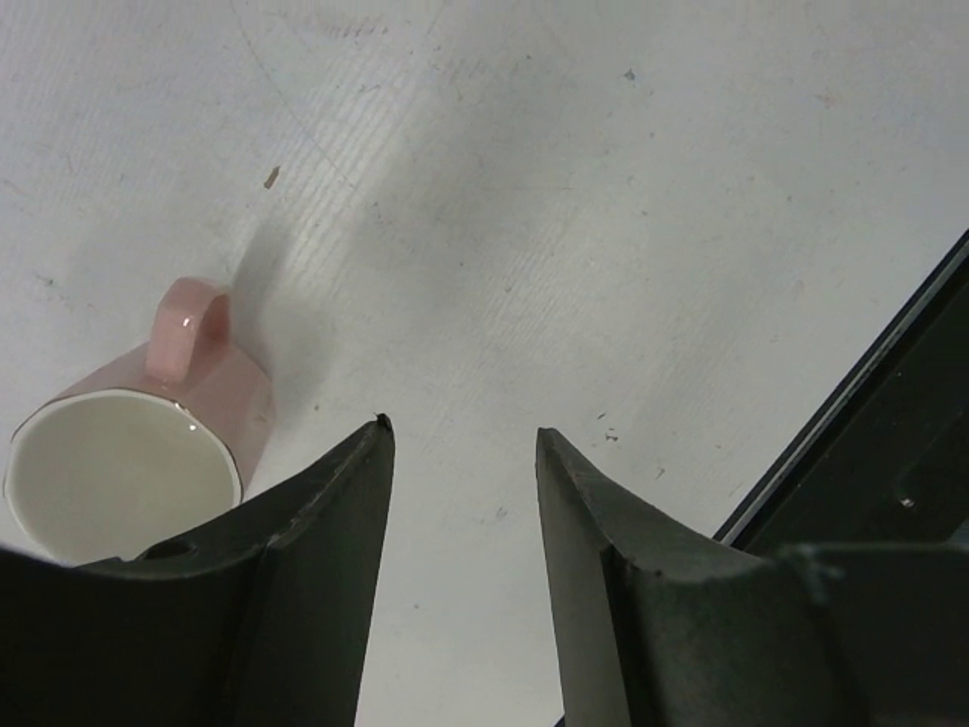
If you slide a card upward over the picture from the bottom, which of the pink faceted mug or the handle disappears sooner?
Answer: The pink faceted mug
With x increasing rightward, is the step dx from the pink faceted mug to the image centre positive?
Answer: Yes
